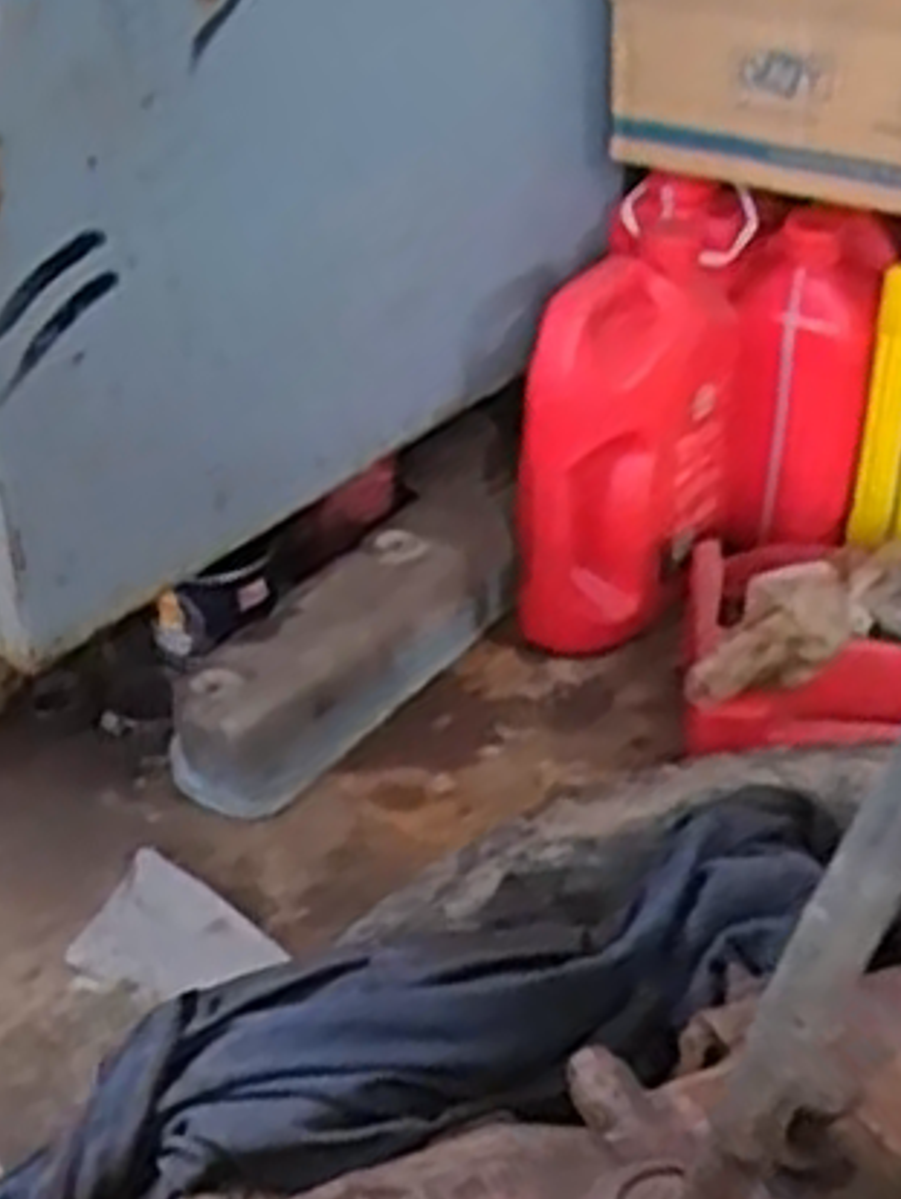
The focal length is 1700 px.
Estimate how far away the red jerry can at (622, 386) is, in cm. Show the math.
Edges: (657, 176), (597, 655)
Real size ≈ 36.3 cm
Apparent size = √((657 - 597)² + (655 - 176)²) = 483 px
Distance = focal length × real size / apparent size = 1700 × 36.3 / 483 = 127.8 cm
